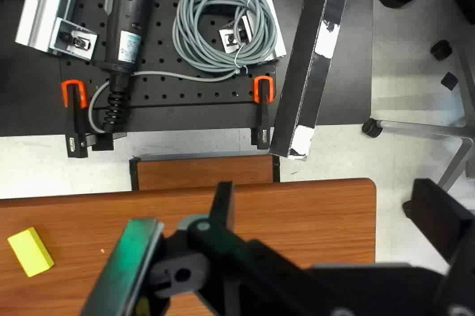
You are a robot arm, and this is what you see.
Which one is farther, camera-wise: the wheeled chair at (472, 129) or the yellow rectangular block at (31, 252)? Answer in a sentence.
Of the two, the wheeled chair at (472, 129) and the yellow rectangular block at (31, 252), the farther is the wheeled chair.
